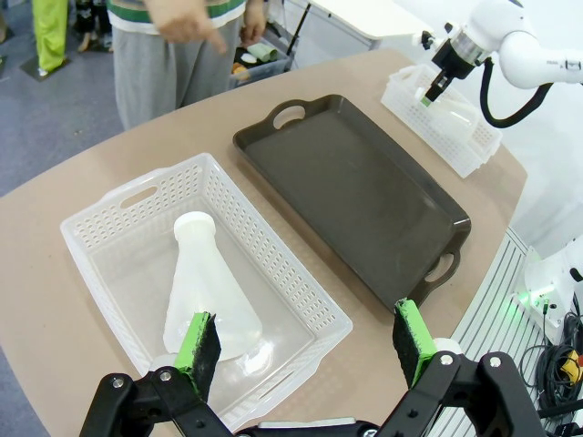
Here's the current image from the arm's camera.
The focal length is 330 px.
> Which is further into the scene, the spot at pixel 305,257 or the spot at pixel 140,55?
spot at pixel 140,55
> how far away is the spot at pixel 480,23 from the camera in this shot
[cm] A rough figure will do. Leave out the unit.
48
> Say how far the spot at pixel 480,23 is from the spot at pixel 305,257. [cm] A rough figure will do. Leave out the unit.
55
> Give me the depth of the spot at pixel 556,350. [cm] A rough figure will do. Leave out the unit.
64
> How far away does the spot at pixel 222,287 sit from the point where this was shot? [cm] A rough figure will do. Leave out the unit.
35
> Give the depth of the spot at pixel 9,283 relative to the camera. [cm] A rough figure will do. Leave out the unit.
32
> I'd like the distance from the camera to the spot at pixel 523,406. [cm] A rough figure will do. Leave out the unit.
6
> Can you measure the spot at pixel 523,406 to the spot at pixel 222,287? [cm] A rough figure will do. Leave out the unit.
32
